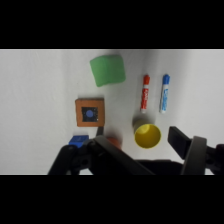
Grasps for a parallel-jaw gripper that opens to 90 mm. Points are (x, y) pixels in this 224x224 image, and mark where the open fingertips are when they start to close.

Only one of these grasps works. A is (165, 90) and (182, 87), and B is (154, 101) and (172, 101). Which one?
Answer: B

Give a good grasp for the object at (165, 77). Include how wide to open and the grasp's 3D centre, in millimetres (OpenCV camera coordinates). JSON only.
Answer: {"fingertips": [[158, 94], [170, 94]], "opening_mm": 43, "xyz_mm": [178, -65, 412]}

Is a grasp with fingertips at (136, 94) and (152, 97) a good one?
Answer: Yes

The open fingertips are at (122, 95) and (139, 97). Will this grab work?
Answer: No

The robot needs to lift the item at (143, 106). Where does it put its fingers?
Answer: [[138, 94], [150, 94]]

